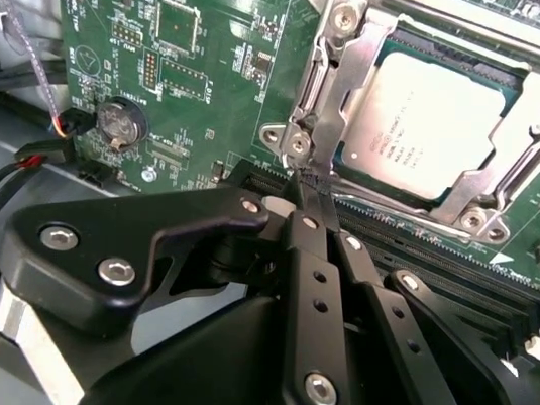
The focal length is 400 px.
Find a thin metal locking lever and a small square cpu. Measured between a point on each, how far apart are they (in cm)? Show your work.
Thin metal locking lever: pixel (286, 160), depth ≈ 16.5 cm
Small square cpu: pixel (429, 129), depth ≈ 12.8 cm
Offset in the image plane ≈ 4.6 cm
Depth offset = 16.5 - 12.8 = 3.7 cm
Distance = sqrt(offset in the image plane^2 + depth offset^2) = sqrt(4.6^2 + 3.7^2) = 5.9 cm
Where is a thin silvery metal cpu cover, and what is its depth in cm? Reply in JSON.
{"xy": [350, 62], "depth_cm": 12.5}
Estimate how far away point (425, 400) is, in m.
0.071
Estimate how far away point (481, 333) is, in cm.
17.8
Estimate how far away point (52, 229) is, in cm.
7.4
